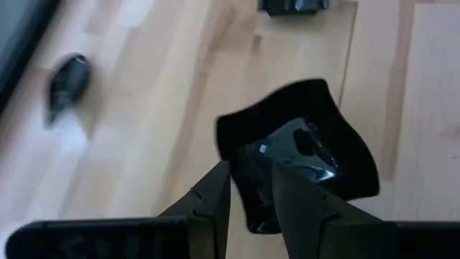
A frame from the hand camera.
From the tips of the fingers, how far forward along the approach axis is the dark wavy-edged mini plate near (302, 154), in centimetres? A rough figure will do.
4
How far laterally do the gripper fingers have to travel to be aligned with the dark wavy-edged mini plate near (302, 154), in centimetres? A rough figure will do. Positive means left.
-4
